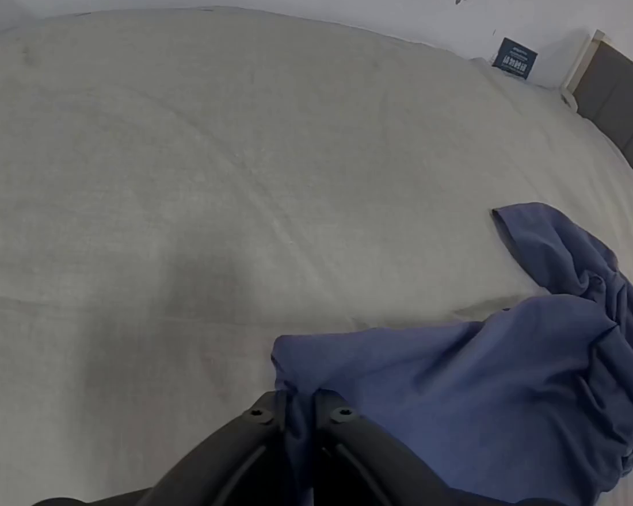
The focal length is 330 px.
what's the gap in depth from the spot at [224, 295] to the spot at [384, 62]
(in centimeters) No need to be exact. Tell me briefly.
35 centimetres more distance.
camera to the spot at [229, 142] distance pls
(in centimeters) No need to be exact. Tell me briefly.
Roughly 28 centimetres.
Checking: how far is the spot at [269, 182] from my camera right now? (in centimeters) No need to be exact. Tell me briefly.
Maybe 26 centimetres.
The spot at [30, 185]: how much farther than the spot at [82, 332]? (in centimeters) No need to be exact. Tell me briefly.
5 centimetres.
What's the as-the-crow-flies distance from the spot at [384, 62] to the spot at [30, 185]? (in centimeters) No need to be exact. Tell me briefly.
Roughly 59 centimetres.
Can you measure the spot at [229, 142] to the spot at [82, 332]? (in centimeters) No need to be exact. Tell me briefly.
Roughly 20 centimetres.
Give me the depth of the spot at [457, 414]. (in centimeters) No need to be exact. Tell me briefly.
The spot at [457, 414] sits about 16 centimetres away.
